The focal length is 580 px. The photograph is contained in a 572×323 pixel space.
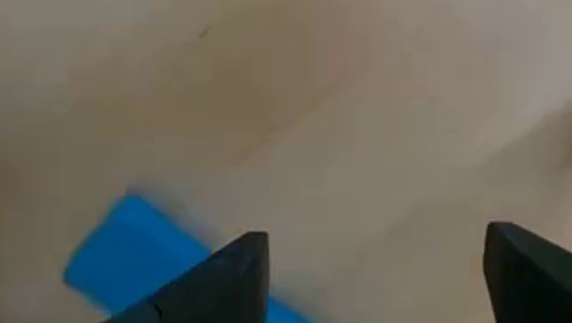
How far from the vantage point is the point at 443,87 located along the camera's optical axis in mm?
177

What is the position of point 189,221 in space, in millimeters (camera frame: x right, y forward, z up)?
(-30, 183, -19)

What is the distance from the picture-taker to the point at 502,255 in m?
0.09

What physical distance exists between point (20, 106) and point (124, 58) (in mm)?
33

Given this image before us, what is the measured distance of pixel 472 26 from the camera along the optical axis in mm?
171

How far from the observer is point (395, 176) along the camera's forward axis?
0.605 ft

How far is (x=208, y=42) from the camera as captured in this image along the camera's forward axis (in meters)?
0.17

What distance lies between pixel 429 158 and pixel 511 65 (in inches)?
1.50

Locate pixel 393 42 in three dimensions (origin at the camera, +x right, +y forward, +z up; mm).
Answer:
(32, 171, 35)

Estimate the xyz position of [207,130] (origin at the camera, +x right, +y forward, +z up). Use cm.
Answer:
(-2.3, 17.4, 0.9)

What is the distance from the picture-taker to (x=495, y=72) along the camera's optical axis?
0.579 ft

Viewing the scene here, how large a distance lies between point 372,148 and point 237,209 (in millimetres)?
46

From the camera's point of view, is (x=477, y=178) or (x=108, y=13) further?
(x=477, y=178)

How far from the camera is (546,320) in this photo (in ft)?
0.26

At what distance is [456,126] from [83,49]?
0.373ft

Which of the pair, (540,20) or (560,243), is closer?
(540,20)

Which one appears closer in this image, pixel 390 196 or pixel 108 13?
pixel 108 13

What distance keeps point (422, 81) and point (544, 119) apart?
4.3cm

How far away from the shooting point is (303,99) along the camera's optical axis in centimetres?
17.4

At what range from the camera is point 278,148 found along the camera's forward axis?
0.583 feet

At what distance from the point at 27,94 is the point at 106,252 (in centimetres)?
5.2
